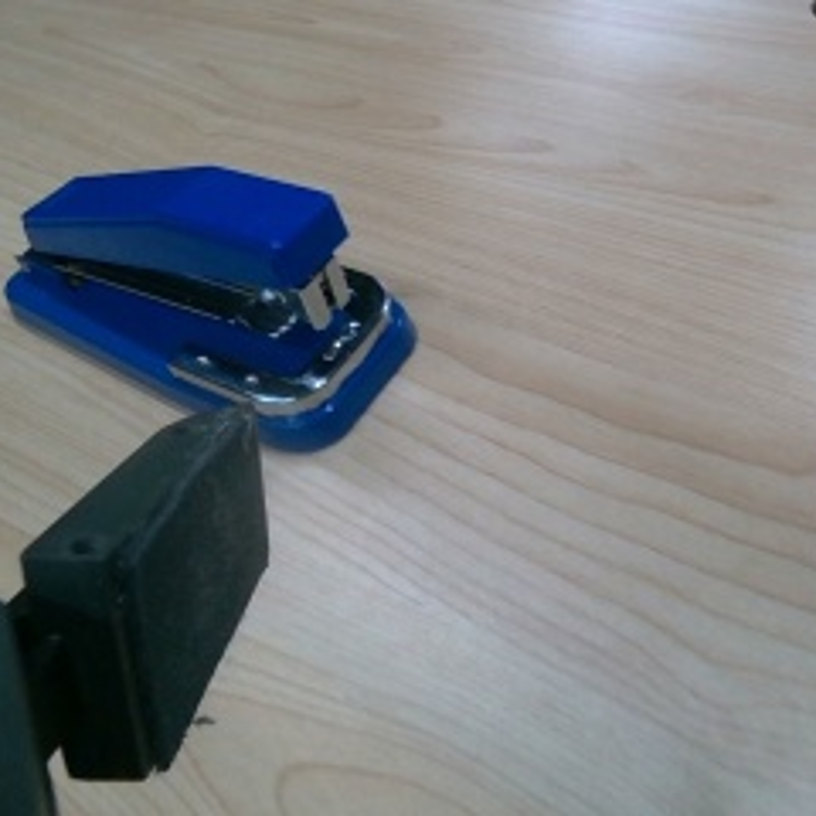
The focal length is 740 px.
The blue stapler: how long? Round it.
About 12 cm
